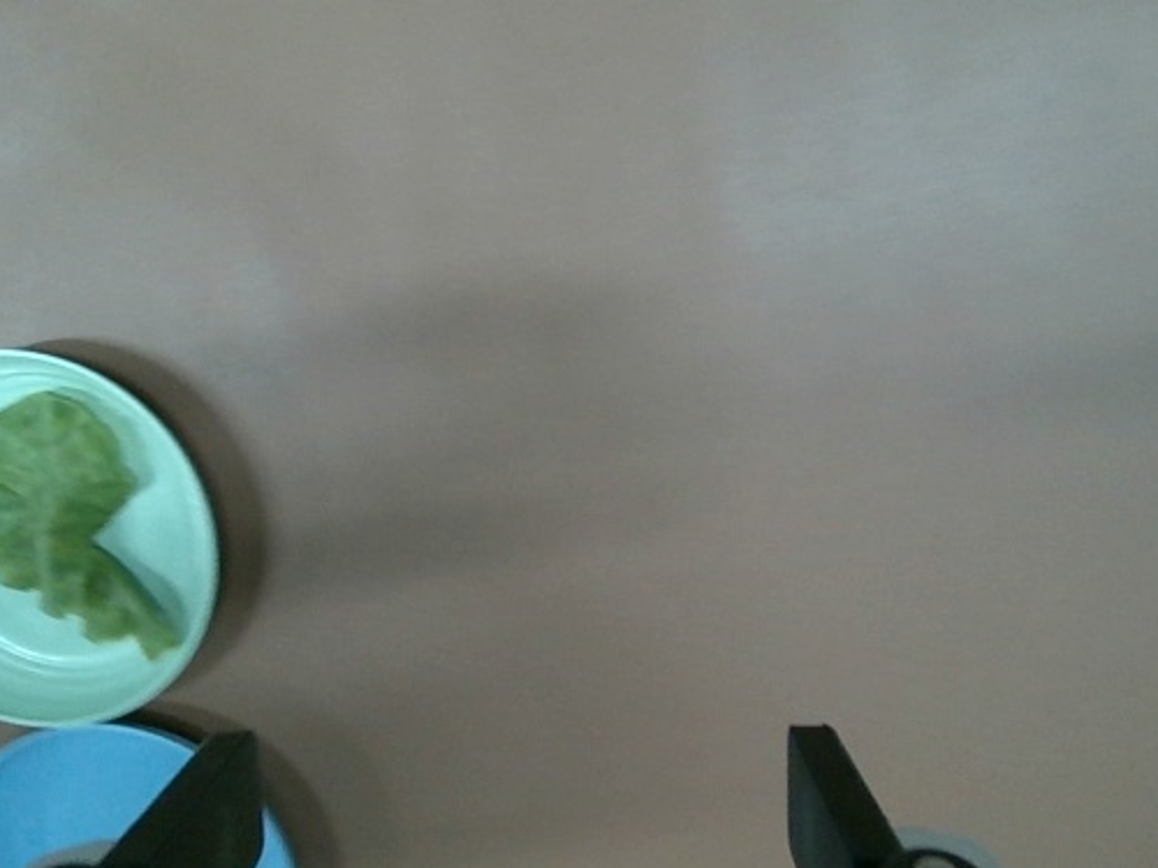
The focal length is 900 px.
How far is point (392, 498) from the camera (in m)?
0.457
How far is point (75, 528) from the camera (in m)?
0.447
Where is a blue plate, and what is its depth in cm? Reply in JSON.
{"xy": [59, 792], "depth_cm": 48.3}
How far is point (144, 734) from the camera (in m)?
0.462
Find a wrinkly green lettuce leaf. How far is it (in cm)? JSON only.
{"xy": [38, 477], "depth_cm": 44.8}
